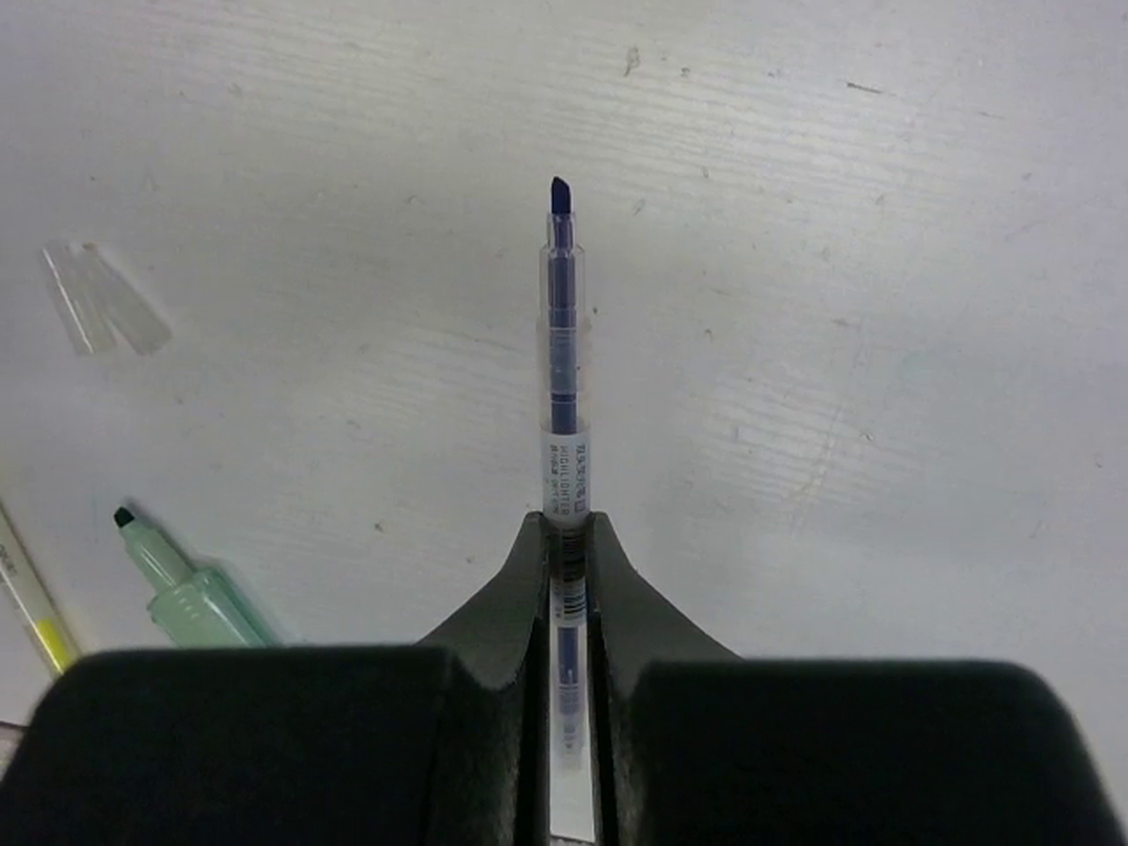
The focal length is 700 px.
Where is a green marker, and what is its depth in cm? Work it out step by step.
Pixel: (198, 607)
Endpoints: (152, 616), (205, 567)
Apparent size = √((205 - 152)² + (616 - 567)²) = 72 px
Actual size ≈ 2.4 cm
Depth = focal length · actual size / apparent size = 700 · 2.4 / 72 = 23.3 cm
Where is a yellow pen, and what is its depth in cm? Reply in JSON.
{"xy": [48, 633], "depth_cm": 24.3}
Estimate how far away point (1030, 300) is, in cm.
19.9
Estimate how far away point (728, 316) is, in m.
0.204
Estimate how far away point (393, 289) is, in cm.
20.6
